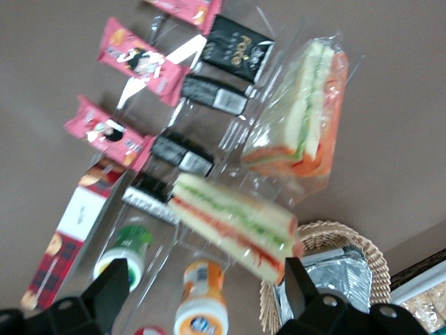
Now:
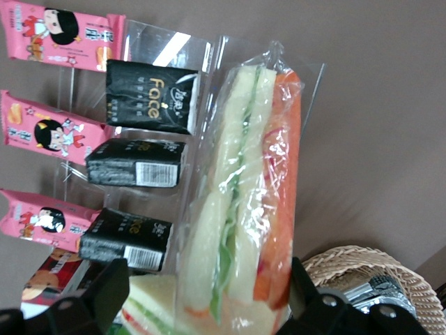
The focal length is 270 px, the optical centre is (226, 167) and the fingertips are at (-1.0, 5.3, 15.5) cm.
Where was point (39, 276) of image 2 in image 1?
[93, 171]
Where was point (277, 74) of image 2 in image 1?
[335, 52]
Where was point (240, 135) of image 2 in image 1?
[313, 76]
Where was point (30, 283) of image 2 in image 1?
[88, 173]
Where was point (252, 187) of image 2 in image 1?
[319, 104]
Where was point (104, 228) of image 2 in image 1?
[172, 137]
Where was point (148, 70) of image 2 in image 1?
[242, 29]
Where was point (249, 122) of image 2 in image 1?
[318, 72]
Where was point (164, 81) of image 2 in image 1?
[251, 40]
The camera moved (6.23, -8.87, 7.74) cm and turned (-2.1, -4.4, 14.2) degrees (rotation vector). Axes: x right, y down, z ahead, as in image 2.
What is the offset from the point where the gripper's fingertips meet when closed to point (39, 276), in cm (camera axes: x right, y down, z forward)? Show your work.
Same point in image 1: (93, 171)
Lens distortion: small
Corrected for the turn = (93, 171) rotated by (2.1, 4.4, -14.2) degrees = (122, 190)
Parallax in y = 190 - 276 = -86 px
Pixels from centre = 190 - 167 = 23 px
Depth = (focal length * move down - pixels from centre * move ahead) / parallax = (270 * (-8.87) - 23 * 7.74) / (-86) = (-2394.9 - 178.02) / (-86) = -2572.92 / (-86) = 29.9 cm
Right of the camera ≈ -21.0 cm
Down from the camera ≈ 12.2 cm
Offset = (right, down, depth) - fingertips = (-21.0, 12.2, 29.9) - (-1.0, 5.3, 15.5) = (-20.0, 6.9, 14.4) cm
Between the fingers? no
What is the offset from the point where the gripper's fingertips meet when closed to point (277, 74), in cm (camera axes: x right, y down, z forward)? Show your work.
Same point in image 1: (335, 52)
Lens distortion: small
Corrected for the turn = (335, 52) rotated by (2.1, 4.4, -14.2) degrees = (327, 9)
Parallax in y = 9 - 74 = -65 px
Pixels from centre = 9 - 167 = -158 px
Depth = (focal length * move down - pixels from centre * move ahead) / parallax = (270 * (-8.87) - (-158) * 7.74) / (-65) = (-2394.9 - (-1222.92)) / (-65) = -1171.98 / (-65) = 18.0 cm
Right of the camera = (x - centre x) * depth / focal length = (277 - 226) * 18.0 / 270 = 3.4 cm
Down from the camera = (y - centre y) * depth / focal length = (74 - 167) * 18.0 / 270 = -6.2 cm
Offset = (right, down, depth) - fingertips = (3.4, -6.2, 18.0) - (-1.0, 5.3, 15.5) = (4.4, -11.5, 2.5) cm
Between the fingers? no
